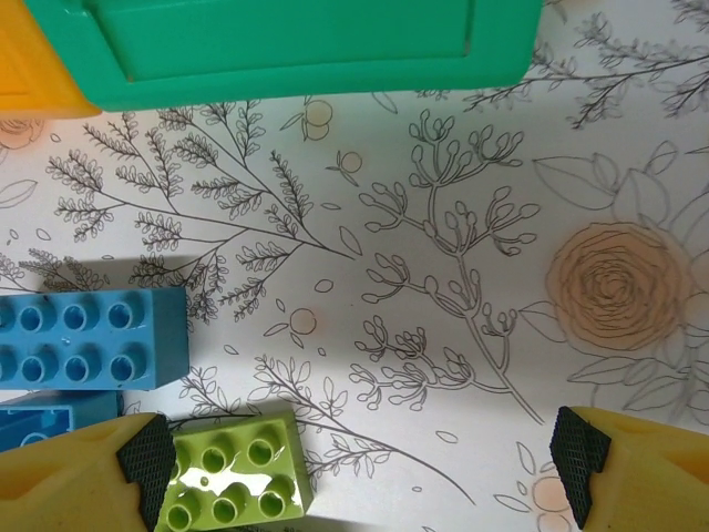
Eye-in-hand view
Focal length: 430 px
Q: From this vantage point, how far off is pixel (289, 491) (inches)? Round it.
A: roughly 5 in
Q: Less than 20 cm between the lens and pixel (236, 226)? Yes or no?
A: yes
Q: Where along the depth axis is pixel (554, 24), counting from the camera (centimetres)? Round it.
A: roughly 13 cm
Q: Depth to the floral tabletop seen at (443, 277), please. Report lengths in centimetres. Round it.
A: roughly 14 cm
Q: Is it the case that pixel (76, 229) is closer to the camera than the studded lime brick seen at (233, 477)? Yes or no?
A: no
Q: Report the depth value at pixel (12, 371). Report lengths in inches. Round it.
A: roughly 6 in
